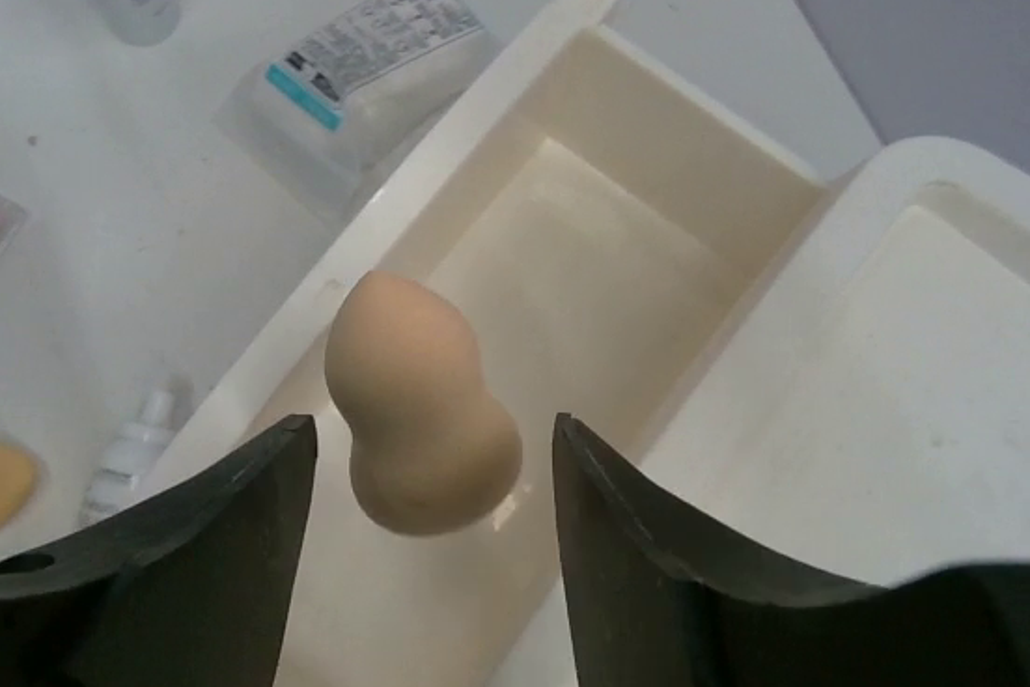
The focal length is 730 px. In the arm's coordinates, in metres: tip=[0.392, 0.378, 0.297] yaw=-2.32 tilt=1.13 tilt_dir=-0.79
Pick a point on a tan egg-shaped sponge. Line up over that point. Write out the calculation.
Tan egg-shaped sponge: at (420, 404)
Going straight down, the gripper lands at: (429, 436)
Gap right in the image ~ -0.003 m
Gap up in the image ~ 0.006 m
Image right, in the arm's axes = (cos(yaw), sin(yaw)) = (cos(-2.32), sin(-2.32)) = (-0.681, -0.732)
Image up, in the arm's axes = (-sin(yaw), cos(yaw)) = (0.732, -0.681)
Move = gap right * image right + gap up * image up = -0.003 * (-0.681, -0.732) + 0.006 * (0.732, -0.681) = (0.006, -0.002) m
Goal = tip + move = (0.392, 0.378) + (0.006, -0.002) = (0.398, 0.376) m
Distance to move = sqrt(0.006**2 + (-0.002)**2) = 0.006 m
Lined up before the move (within 0.02 m)? 0.006 < 0.02, so yes
